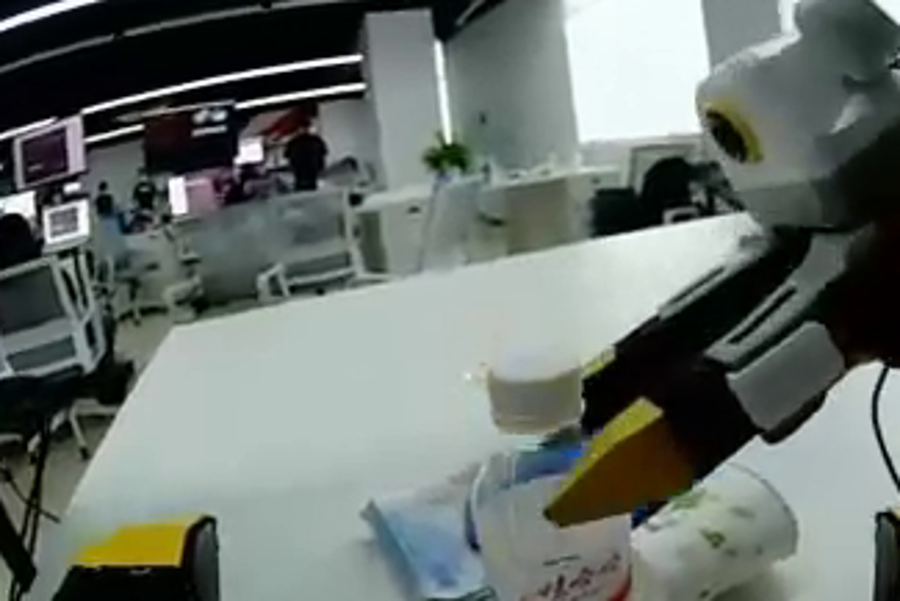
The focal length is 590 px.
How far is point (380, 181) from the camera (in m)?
5.73
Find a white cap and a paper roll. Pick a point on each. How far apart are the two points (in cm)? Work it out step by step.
White cap: at (535, 389), depth ≈ 17.3 cm
Paper roll: at (721, 533), depth ≈ 26.4 cm
Offset across the image ≈ 13.3 cm
Depth offset = 26.4 − 17.3 = 9.1 cm
Straight-line distance = √(offset across the image² + depth offset²) = √(13.3² + 9.1²) = 16.1 cm
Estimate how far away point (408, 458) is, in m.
0.48
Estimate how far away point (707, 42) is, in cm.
329.4
